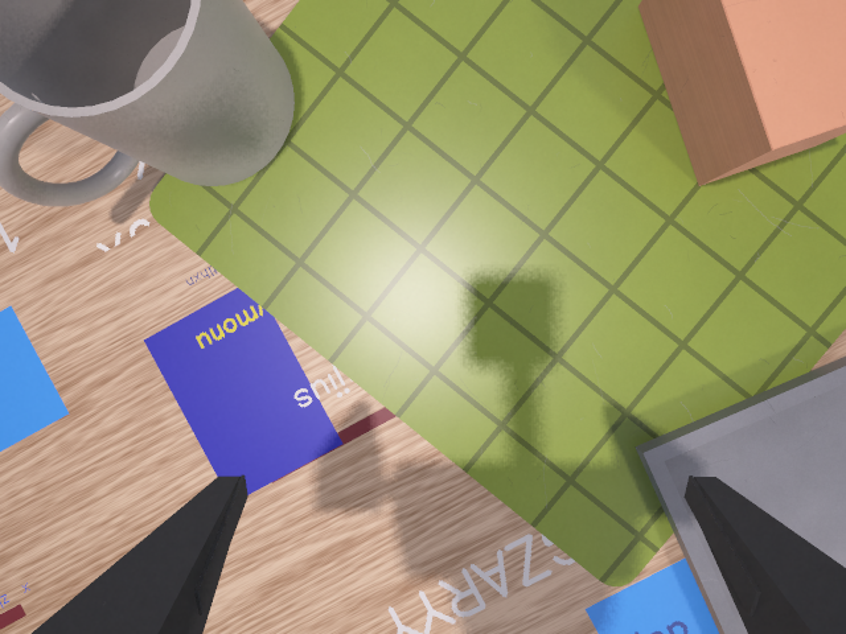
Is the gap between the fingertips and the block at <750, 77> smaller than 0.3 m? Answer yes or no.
yes
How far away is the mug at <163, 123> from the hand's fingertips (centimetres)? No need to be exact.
16 cm
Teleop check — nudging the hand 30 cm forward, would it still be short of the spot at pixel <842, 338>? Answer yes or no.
no
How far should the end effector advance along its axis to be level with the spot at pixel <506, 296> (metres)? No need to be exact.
0.16 m
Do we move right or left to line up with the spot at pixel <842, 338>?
right
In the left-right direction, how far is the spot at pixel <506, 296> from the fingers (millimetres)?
30 mm right
